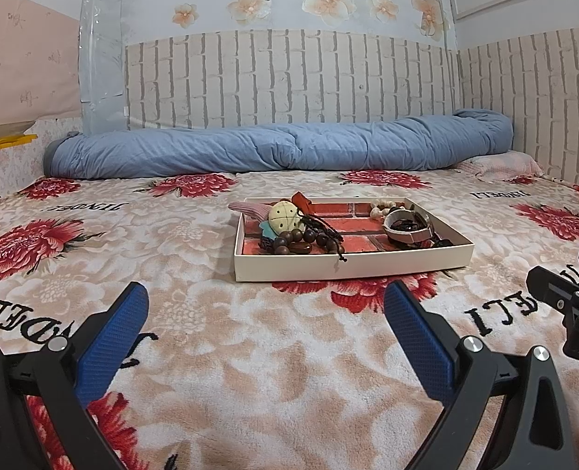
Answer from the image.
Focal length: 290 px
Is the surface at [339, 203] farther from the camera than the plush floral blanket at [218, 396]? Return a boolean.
true
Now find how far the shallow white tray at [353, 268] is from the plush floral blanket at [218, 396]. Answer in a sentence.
The Euclidean distance from the plush floral blanket at [218, 396] to the shallow white tray at [353, 268] measures 21.2 cm.
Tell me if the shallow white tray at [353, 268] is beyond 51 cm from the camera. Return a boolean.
false
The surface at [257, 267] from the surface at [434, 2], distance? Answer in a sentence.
The surface at [257, 267] and the surface at [434, 2] are 180.4 cm apart.
